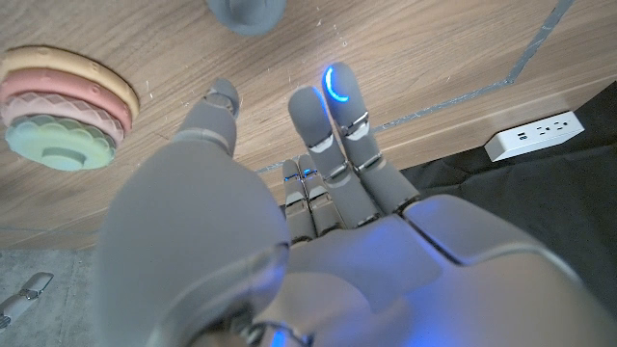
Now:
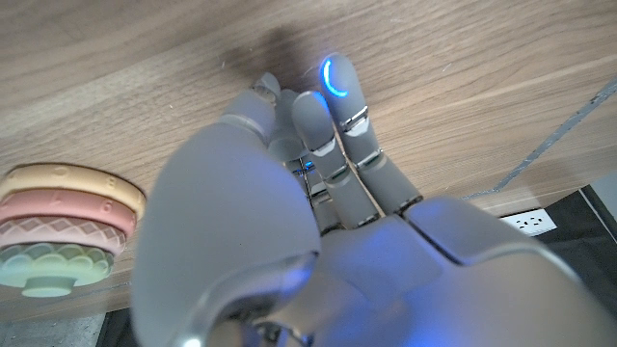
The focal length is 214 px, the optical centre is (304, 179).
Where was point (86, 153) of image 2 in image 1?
[61, 31]
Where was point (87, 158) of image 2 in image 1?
[64, 38]
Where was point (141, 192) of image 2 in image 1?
[128, 85]
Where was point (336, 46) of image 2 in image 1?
out of view
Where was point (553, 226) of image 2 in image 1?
[581, 128]
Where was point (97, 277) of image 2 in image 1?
[103, 156]
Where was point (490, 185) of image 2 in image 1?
[501, 73]
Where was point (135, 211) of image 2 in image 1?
[126, 103]
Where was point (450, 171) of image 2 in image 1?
[449, 49]
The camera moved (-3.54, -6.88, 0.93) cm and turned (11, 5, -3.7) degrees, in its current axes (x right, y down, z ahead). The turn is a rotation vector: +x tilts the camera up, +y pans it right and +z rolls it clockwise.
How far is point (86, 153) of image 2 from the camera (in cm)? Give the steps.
In image 1: (61, 31)
Lens distortion: small, but non-square pixels can throw off triangulation
Depth ≈ 16.0 cm
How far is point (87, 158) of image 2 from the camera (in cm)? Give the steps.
In image 1: (64, 38)
Lens distortion: small, but non-square pixels can throw off triangulation
Depth ≈ 16.3 cm
